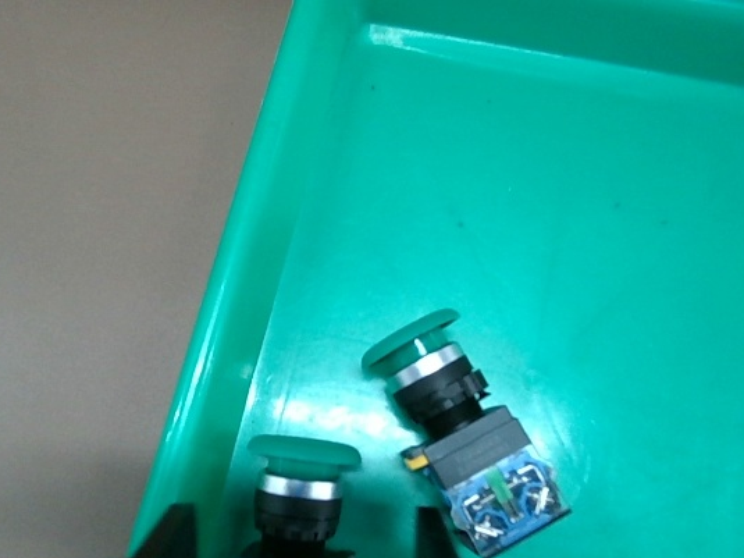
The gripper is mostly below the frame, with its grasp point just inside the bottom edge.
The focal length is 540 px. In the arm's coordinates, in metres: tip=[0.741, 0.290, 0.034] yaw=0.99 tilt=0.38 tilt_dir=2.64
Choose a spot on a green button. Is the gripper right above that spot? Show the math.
Green button: at (292, 550)
Spot straight below the gripper: (311, 529)
Gap right in the image ≈ -0.006 m
Gap up in the image ≈ -0.007 m
Image right, in the arm's axes = (cos(yaw), sin(yaw)) = (cos(0.99), sin(0.99)) = (0.549, 0.836)
Image up, in the arm's axes = (-sin(yaw), cos(yaw)) = (-0.836, 0.549)
Move = gap right · image right + gap up · image up = -0.006 · (0.549, 0.836) + (-0.007) · (-0.836, 0.549) = (0.003, -0.009) m
Target = tip + move = (0.741, 0.290) + (0.003, -0.009) = (0.744, 0.281) m
Distance to move = √(0.003² + (-0.009)²) = 0.009 m
Lined up (within 0.02 m)? 0.009 < 0.02, so yes
